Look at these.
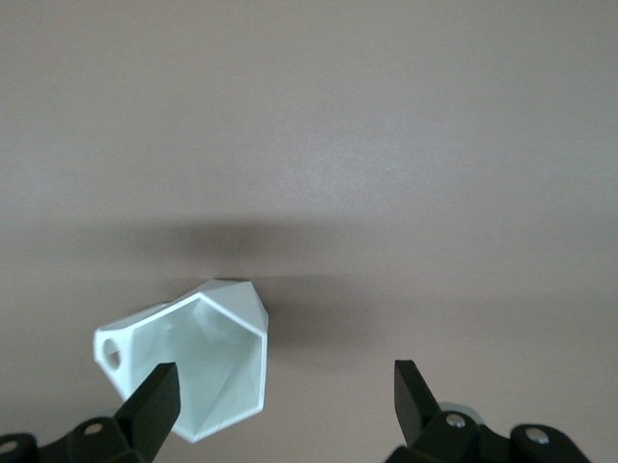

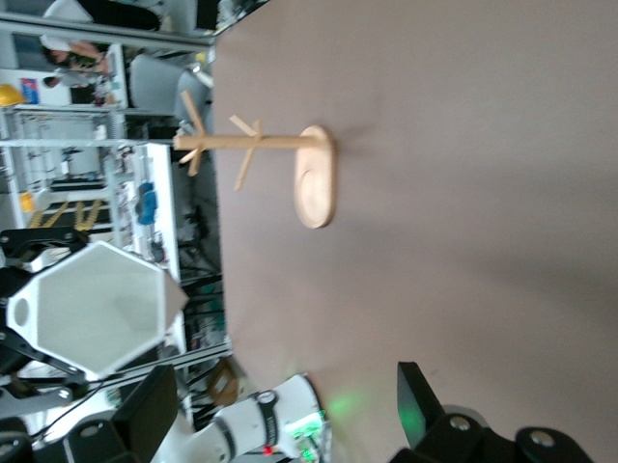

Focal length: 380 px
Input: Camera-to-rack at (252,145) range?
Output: 72.9 centimetres.
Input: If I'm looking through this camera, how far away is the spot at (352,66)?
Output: 67.8 centimetres.
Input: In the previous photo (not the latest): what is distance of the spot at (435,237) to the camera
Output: 30.4 centimetres.
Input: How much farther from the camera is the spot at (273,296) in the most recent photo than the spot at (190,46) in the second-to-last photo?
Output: 85.1 centimetres.
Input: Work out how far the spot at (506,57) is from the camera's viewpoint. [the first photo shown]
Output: 29.2 centimetres.
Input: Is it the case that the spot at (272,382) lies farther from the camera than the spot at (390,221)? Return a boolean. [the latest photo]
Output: True
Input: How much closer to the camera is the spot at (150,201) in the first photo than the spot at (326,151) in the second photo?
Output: 47.3 centimetres.
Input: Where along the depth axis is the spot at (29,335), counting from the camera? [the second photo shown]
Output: 28.5 centimetres.
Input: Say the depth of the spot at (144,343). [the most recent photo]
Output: 29.4 centimetres.
